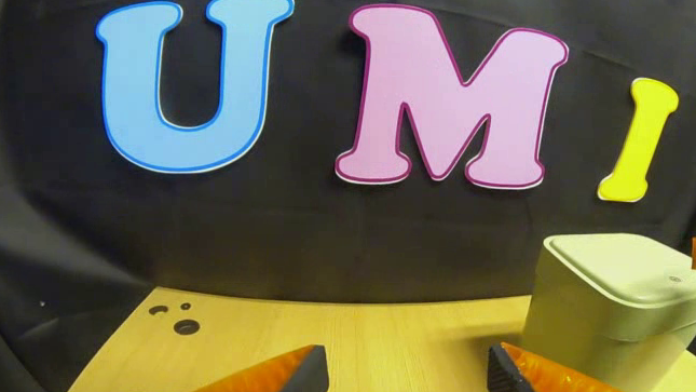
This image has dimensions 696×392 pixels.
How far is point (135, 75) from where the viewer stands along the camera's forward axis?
431 mm

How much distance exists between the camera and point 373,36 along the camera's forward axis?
0.437m

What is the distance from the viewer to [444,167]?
0.509 metres

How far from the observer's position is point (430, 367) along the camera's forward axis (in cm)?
47.8

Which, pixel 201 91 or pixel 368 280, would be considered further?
pixel 368 280

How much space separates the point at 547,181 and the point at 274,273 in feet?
1.696

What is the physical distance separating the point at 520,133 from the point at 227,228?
50.8 centimetres

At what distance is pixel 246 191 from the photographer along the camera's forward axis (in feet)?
1.701

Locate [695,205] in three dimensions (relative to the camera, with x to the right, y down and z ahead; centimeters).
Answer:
(87.5, 2.8, 54.2)

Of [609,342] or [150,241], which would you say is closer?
[609,342]

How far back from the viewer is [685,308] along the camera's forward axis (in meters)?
0.191

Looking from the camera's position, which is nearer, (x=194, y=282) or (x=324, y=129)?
(x=324, y=129)

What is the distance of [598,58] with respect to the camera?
0.438 metres

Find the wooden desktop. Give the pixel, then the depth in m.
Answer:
[383,361], 0.500 m

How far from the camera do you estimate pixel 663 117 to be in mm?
466

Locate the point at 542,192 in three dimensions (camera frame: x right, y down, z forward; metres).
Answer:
(0.329, -0.007, 0.521)

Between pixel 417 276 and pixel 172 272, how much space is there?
482mm

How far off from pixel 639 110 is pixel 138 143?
888mm
